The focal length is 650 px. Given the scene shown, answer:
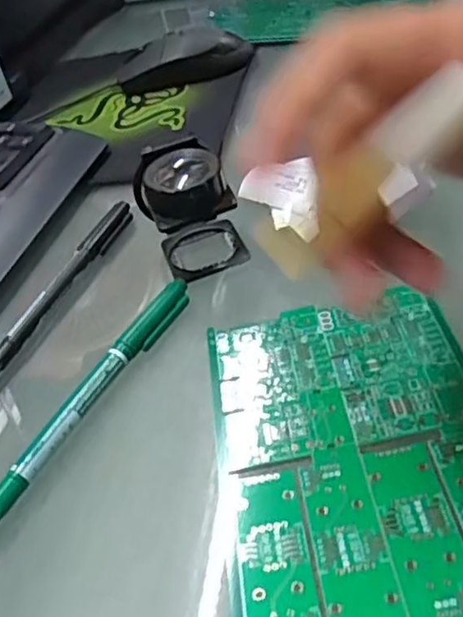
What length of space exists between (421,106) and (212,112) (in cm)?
33.8

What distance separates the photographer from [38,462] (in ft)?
0.84

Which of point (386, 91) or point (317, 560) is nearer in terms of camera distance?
point (386, 91)

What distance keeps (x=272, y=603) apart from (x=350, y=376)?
3.59 inches

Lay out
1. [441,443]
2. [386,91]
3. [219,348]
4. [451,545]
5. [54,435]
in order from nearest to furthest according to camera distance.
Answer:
[386,91] → [451,545] → [441,443] → [54,435] → [219,348]

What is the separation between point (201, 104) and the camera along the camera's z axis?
49.7cm

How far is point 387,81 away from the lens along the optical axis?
0.555 feet

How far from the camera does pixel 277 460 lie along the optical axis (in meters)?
0.24

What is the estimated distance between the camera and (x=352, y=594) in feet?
0.66

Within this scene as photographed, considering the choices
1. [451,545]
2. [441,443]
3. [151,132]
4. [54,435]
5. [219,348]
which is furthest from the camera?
[151,132]

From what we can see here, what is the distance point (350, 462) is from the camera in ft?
0.77

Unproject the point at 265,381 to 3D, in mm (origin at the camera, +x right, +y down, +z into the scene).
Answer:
(14, 29, 271)

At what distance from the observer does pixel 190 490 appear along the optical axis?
9.45 inches

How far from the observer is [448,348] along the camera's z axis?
10.27 inches

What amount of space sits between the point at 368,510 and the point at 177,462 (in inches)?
2.84

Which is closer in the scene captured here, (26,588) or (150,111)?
(26,588)

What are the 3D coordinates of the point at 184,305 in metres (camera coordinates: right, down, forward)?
(-0.022, -0.002, 0.312)

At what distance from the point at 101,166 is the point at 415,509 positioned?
0.32m

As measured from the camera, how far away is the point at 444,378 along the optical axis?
0.25 m

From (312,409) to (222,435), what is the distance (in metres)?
0.04

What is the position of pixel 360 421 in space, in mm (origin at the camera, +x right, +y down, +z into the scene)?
(48, 41, 246)

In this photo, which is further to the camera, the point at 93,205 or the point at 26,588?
the point at 93,205

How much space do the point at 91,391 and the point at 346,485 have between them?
111mm
